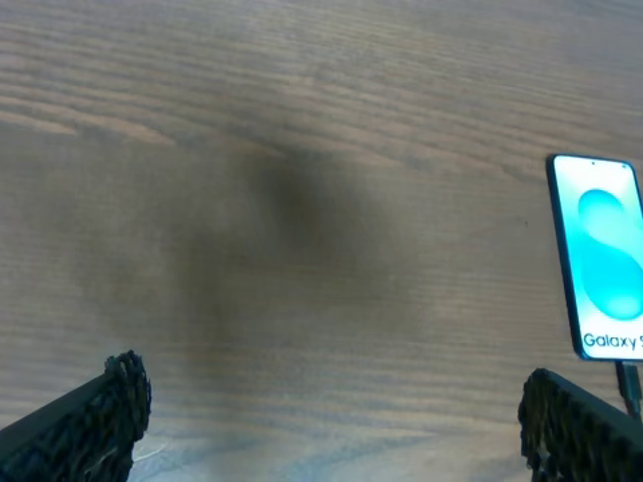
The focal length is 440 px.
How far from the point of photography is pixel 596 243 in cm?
31.7

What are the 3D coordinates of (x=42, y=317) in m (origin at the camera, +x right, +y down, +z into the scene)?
(-0.159, 0.044, 0.250)

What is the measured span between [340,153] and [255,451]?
0.662 ft

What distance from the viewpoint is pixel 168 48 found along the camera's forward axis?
31.9cm

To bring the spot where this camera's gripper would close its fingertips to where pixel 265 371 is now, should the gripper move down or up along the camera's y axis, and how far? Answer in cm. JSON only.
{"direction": "down", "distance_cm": 4.4}

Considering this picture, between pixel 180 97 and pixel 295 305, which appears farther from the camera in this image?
pixel 180 97

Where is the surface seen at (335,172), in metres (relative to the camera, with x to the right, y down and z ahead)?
(0.010, -0.049, 0.310)

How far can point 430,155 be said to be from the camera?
327 mm

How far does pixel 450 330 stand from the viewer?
0.286 m

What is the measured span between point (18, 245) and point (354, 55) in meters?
0.269

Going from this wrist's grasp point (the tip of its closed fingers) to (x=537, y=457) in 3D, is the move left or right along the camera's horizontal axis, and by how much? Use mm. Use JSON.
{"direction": "right", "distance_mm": 46}

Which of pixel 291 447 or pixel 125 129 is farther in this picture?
pixel 125 129

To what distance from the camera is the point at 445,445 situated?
0.263 metres

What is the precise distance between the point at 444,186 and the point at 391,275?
0.269 ft

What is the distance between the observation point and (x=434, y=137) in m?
0.333

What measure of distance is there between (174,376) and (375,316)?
0.126 meters

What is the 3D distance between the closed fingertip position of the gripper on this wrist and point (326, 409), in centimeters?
17.7

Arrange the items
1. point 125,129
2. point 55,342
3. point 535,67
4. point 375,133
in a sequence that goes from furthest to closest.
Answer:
point 535,67 > point 375,133 > point 125,129 > point 55,342

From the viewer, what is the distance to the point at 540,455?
0.303ft

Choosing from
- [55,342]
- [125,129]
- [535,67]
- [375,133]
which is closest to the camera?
[55,342]

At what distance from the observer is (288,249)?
286mm

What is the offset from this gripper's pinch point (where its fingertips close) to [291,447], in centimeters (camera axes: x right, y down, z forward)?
(-1.9, 8.5, 15.4)

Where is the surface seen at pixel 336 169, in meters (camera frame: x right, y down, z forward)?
(0.011, -0.051, 0.311)

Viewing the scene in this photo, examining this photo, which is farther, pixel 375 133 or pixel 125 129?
pixel 375 133

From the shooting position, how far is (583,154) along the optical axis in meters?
0.352

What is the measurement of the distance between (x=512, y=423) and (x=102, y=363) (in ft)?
0.822

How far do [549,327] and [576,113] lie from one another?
194 millimetres
